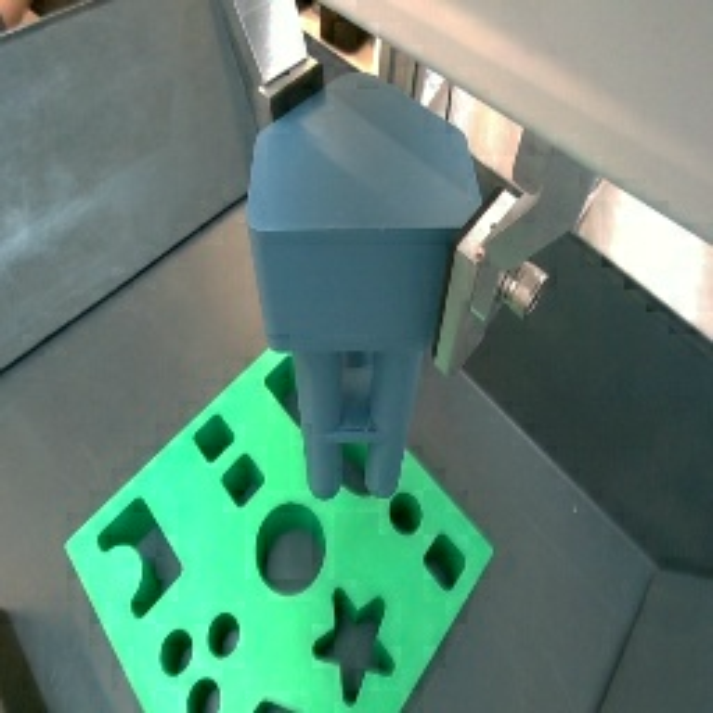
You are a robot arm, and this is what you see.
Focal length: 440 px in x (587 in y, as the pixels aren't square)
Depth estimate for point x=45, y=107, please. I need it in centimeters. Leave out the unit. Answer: 43.3
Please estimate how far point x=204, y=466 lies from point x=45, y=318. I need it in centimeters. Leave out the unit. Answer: 24.6
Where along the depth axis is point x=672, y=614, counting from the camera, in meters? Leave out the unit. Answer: 0.332
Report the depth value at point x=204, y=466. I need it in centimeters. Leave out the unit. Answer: 34.6
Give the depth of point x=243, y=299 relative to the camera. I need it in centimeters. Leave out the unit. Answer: 48.8
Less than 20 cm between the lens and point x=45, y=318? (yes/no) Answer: No
